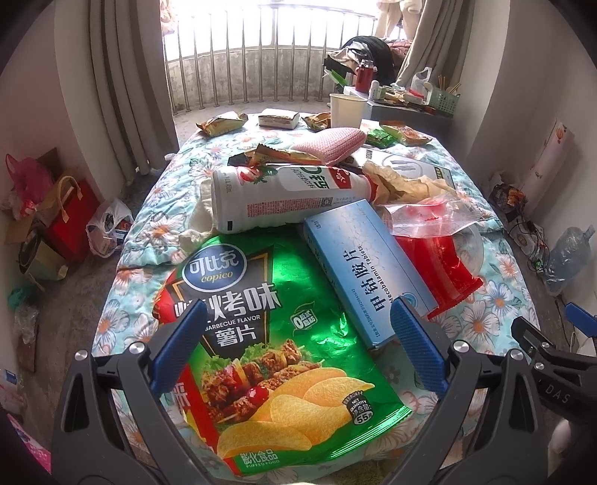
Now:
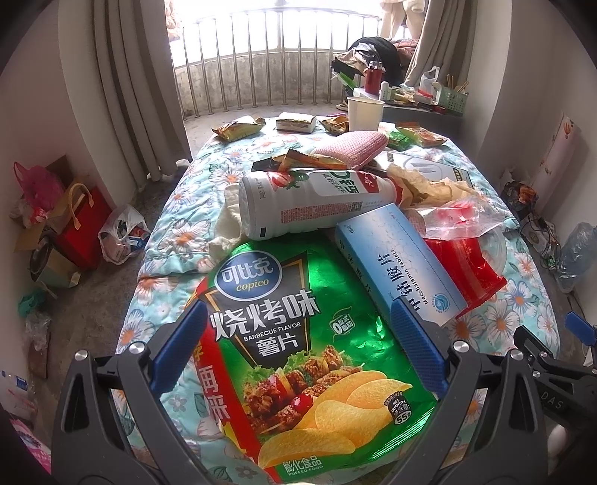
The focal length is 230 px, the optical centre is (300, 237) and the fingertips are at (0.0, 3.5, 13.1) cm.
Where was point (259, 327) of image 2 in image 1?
[220, 317]
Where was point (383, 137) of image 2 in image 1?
[361, 133]
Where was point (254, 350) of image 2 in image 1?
[213, 340]
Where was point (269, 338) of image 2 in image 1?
[228, 329]
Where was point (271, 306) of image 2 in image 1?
[232, 297]
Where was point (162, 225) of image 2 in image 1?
[142, 218]
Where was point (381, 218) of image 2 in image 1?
[351, 214]
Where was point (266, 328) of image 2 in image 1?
[226, 319]
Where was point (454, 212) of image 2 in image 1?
[424, 209]
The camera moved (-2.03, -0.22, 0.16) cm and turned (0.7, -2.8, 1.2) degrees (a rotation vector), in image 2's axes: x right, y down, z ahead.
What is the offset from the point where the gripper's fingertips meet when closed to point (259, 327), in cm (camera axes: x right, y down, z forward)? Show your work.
Match in image 1: (220, 317)
Lens distortion: too large to triangulate
Depth: about 14.9 cm
Right of the camera: about -2.8 cm
Down from the camera: about 6.2 cm
From the fingertips = (right, down, depth) - fingertips = (-2.8, 6.2, 14.9) - (0.0, 3.5, 13.1) = (-2.8, 2.7, 1.8) cm
If I closed now, would that point be between the fingertips? no
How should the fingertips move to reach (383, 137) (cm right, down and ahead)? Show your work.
Match in image 1: (361, 133)
Lens distortion: too large to triangulate
Depth: about 28.2 cm
Right of the camera: about 11.5 cm
Down from the camera: about -13.8 cm
From the fingertips = (right, down, depth) - fingertips = (11.5, -13.8, 28.2) - (0.0, 3.5, 13.1) = (11.5, -17.3, 15.1) cm
If I closed now, would that point be between the fingertips? no
